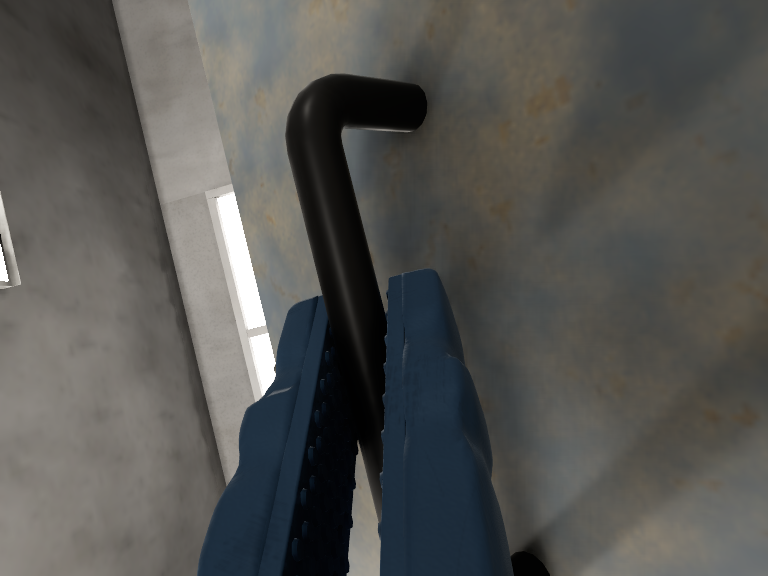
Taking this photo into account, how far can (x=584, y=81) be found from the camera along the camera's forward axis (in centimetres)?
11.6

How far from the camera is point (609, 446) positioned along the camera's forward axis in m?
0.12

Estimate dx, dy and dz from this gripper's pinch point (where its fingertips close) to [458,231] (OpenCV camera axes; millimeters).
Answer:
(15, -20, 7)

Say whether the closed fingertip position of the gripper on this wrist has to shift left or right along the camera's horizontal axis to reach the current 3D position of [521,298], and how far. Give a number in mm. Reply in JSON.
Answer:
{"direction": "right", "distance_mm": 28}

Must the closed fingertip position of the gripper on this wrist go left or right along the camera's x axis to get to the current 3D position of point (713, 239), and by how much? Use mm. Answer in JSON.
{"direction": "right", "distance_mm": 55}

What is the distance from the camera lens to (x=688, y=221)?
0.350 ft

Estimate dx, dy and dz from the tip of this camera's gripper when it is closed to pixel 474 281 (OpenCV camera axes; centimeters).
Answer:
(1.8, -0.8, 0.6)

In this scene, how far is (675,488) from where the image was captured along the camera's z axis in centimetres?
11.5

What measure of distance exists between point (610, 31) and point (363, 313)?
72mm

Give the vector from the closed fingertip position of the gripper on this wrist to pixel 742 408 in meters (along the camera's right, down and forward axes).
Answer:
(0.060, 0.015, -0.032)

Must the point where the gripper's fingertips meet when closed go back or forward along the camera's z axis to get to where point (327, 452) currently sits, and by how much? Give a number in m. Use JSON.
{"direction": "back", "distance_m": 0.034}

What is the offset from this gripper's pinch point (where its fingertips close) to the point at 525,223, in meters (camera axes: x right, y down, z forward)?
(0.028, -0.021, -0.006)

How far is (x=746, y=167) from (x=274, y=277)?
14.5cm

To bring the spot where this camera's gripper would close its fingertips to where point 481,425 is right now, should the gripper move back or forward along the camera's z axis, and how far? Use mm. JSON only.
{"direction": "back", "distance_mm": 40}

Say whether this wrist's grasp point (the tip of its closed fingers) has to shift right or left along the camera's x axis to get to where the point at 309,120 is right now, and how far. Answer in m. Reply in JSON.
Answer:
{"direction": "left", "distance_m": 0.019}

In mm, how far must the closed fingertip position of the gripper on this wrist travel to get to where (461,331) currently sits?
20

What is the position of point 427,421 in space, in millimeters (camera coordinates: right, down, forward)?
(7, 20, 89)

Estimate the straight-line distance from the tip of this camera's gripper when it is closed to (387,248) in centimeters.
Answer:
3.1

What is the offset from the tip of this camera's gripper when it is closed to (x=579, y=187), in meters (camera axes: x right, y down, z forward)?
(0.036, -0.027, -0.016)

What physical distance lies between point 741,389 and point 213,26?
19.6cm
